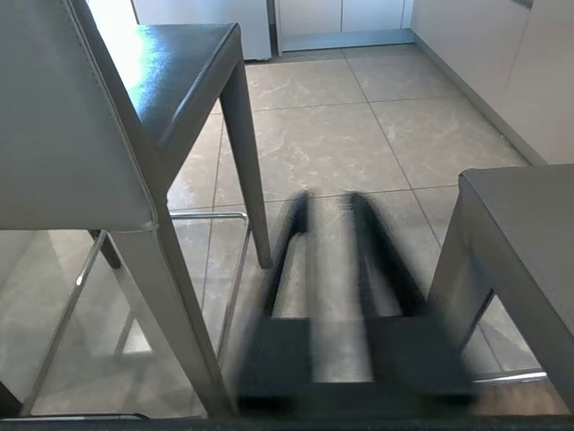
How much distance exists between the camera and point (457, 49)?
4.978ft

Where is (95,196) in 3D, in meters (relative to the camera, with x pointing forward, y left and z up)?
(0.306, 0.150, 0.015)

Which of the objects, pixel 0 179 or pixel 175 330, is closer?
pixel 0 179

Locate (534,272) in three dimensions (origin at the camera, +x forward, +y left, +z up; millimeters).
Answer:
(214, -144, -33)

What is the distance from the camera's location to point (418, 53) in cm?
198.9

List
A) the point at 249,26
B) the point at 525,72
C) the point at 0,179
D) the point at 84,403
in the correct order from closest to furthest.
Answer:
the point at 0,179, the point at 84,403, the point at 525,72, the point at 249,26

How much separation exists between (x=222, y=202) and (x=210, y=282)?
308 millimetres

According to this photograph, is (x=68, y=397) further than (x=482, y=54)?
No

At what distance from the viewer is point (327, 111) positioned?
159.6 centimetres

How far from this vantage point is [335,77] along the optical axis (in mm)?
1841

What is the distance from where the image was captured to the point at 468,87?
1454mm

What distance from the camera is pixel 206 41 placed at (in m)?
0.56

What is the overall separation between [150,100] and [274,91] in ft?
4.69

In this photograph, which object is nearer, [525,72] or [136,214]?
[136,214]

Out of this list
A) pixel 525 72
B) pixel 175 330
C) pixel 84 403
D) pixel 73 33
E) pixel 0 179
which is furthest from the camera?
pixel 525 72

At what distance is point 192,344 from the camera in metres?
0.45

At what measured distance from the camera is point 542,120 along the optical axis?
1.06 metres

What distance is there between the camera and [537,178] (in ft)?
0.89

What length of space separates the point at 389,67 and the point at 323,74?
0.33 metres

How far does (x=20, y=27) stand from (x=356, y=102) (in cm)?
153.9

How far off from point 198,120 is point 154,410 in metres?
0.59

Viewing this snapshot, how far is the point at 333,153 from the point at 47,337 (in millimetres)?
993

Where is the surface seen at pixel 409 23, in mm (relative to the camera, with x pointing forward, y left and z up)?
(2022, -661, 1032)
